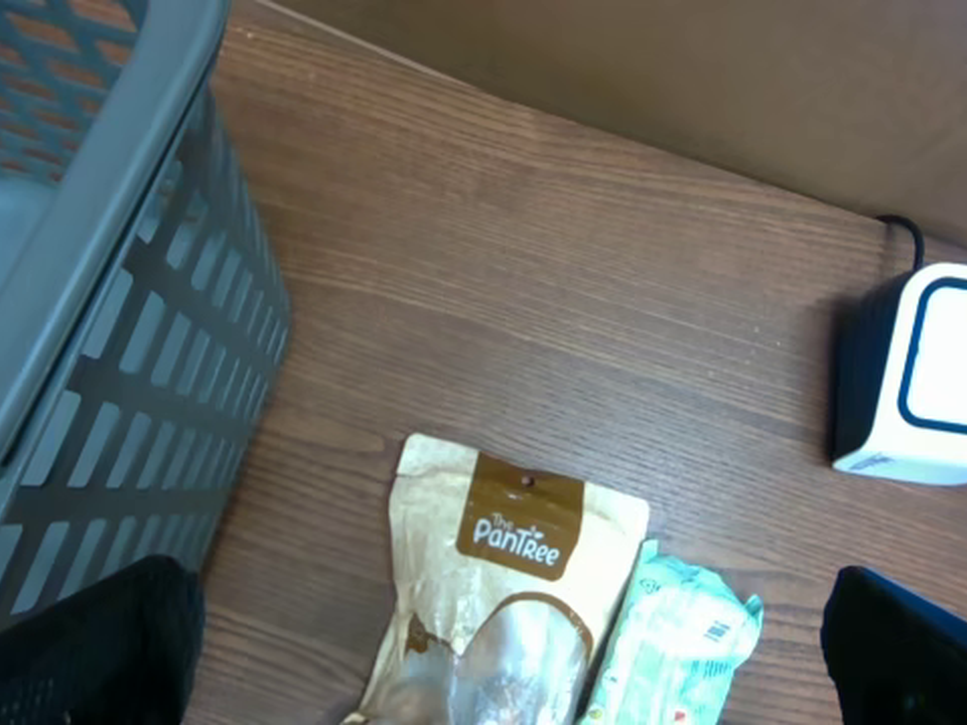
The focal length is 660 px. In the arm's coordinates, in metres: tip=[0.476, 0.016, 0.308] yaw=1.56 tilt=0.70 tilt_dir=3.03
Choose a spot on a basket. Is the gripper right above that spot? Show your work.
Basket: pixel (77, 305)
Spot straight below the gripper: (461, 544)
Error right in the picture ≈ -0.087 m
Error up in the picture ≈ 0.053 m
Picture right, in the arm's axes = (cos(yaw), sin(yaw)) = (cos(1.56), sin(1.56)) = (0.011, 1.000)
Picture up, in the arm's axes = (-sin(yaw), cos(yaw)) = (-1.000, 0.011)
Move = error right × picture right + error up × picture up = -0.087 × (0.011, 1.000) + 0.053 × (-1.000, 0.011) = (-0.054, -0.086) m
Goal = tip + move = (0.476, 0.016) + (-0.054, -0.086) = (0.422, -0.070) m
Length of the move = √((-0.054)² + (-0.086)²) = 0.102 m
Lined up (within 0.02 m)? 0.102 ≥ 0.02, so no
